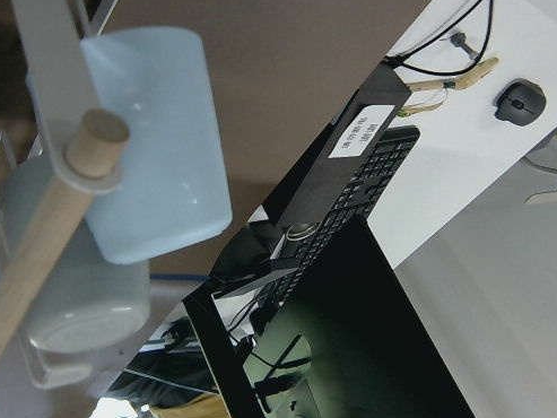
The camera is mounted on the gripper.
[request] Which object lies further away from the lens, pixel [71, 321] or pixel [69, 385]?
[reply] Pixel [69, 385]
[request] Compute the depth of pixel [125, 9] in camera coordinates. (Unit: cm)
[reply] 30.4 cm
[request] camera to pixel [60, 411] distance pls
(Unit: cm)
[reply] 74.5 cm
[request] i need the depth for pixel [179, 294]
(Unit: cm)
[reply] 62.5 cm
[request] Pixel [371, 288] is it farther from camera than pixel [5, 405]?
[reply] No
[request] Between pixel [60, 411] and pixel [125, 9], what's the distance, in cm?
[reply] 63.5 cm
